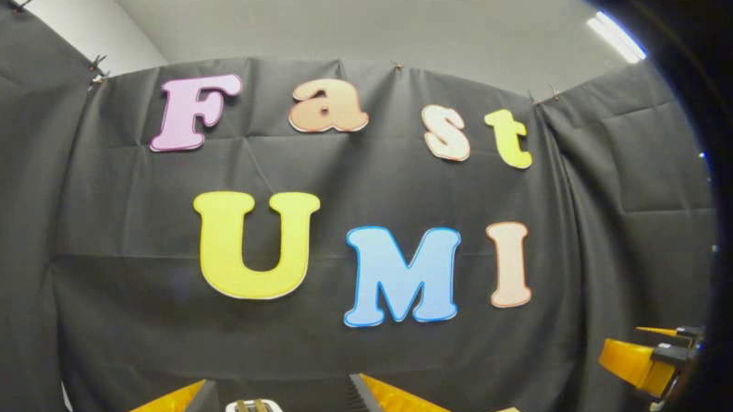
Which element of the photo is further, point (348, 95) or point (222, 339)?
point (348, 95)

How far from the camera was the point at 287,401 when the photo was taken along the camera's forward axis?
49.4 cm

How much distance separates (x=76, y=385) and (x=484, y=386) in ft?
3.641

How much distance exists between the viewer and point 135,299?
456 millimetres

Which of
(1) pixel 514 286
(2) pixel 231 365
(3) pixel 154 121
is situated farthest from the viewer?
(1) pixel 514 286

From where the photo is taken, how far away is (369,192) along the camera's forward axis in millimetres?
671

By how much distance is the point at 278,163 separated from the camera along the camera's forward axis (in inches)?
25.17

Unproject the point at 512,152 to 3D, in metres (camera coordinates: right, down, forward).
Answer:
(0.475, -0.201, 0.848)

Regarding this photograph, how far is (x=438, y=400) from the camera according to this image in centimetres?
59.0

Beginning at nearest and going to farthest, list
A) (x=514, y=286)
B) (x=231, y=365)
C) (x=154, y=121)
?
(x=231, y=365)
(x=154, y=121)
(x=514, y=286)

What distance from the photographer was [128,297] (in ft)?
1.481

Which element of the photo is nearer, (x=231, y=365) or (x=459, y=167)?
(x=231, y=365)

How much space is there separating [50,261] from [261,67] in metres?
0.829

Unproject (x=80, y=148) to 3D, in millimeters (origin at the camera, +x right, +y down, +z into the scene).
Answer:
(-726, -224, 499)

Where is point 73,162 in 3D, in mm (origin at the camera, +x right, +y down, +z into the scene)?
(-738, -179, 483)

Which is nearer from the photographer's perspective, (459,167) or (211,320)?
(211,320)

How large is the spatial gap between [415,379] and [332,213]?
48.6 centimetres

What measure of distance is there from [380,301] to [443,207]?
0.295m

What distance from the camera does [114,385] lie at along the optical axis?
36.5cm

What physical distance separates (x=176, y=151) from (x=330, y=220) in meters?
0.411

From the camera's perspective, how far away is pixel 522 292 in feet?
2.396

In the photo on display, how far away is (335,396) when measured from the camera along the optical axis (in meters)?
0.526

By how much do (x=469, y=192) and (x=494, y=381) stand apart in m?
0.586
